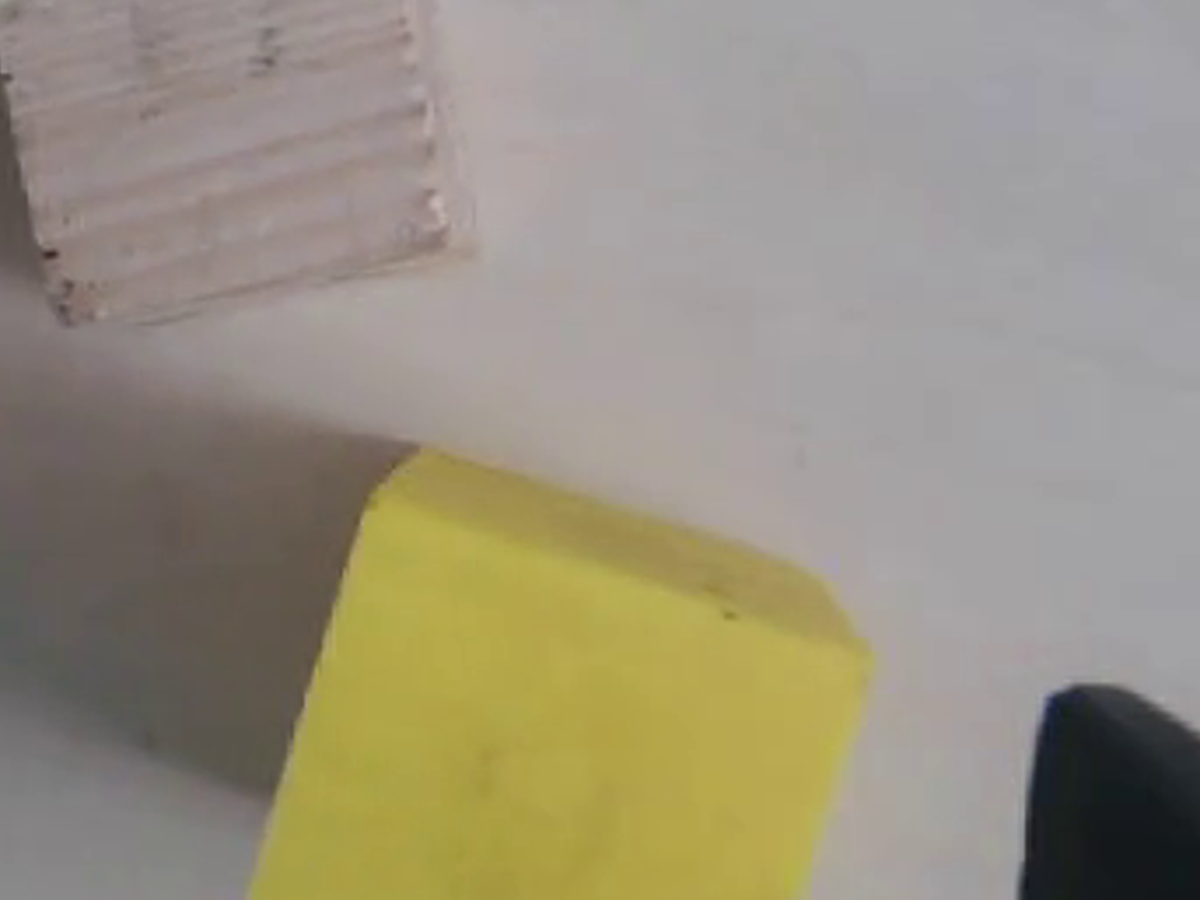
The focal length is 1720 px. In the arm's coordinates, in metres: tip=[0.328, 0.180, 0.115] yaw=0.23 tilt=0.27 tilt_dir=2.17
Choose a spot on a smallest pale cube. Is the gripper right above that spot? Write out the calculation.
Smallest pale cube: at (215, 47)
Spot straight below the gripper: (537, 571)
Gap right in the image ~ -0.040 m
Gap up in the image ~ 0.059 m
Image right, in the arm's axes = (cos(yaw), sin(yaw)) = (cos(0.23), sin(0.23)) = (0.974, 0.228)
Image up, in the arm's axes = (-sin(yaw), cos(yaw)) = (-0.228, 0.974)
Move = gap right * image right + gap up * image up = -0.040 * (0.974, 0.228) + 0.059 * (-0.228, 0.974) = (-0.052, 0.048) m
Target = tip + move = (0.328, 0.180) + (-0.052, 0.048) = (0.276, 0.228) m
Distance to move = sqrt((-0.052)**2 + 0.048**2) = 0.071 m
Lined up (within 0.02 m)? 0.071 >= 0.02, so no
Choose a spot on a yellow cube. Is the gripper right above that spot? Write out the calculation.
Yellow cube: at (582, 709)
Spot straight below the gripper: (537, 571)
Gap right in the image ~ 0.006 m
Gap up in the image ~ -0.015 m
Image right, in the arm's axes = (cos(yaw), sin(yaw)) = (cos(0.23), sin(0.23)) = (0.974, 0.228)
Image up, in the arm's axes = (-sin(yaw), cos(yaw)) = (-0.228, 0.974)
Move = gap right * image right + gap up * image up = 0.006 * (0.974, 0.228) + (-0.015) * (-0.228, 0.974) = (0.009, -0.013) m
Target = tip + move = (0.328, 0.180) + (0.009, -0.013) = (0.337, 0.167) m
Distance to move = sqrt(0.009**2 + (-0.013)**2) = 0.016 m
Lined up (within 0.02 m)? 0.016 < 0.02, so yes
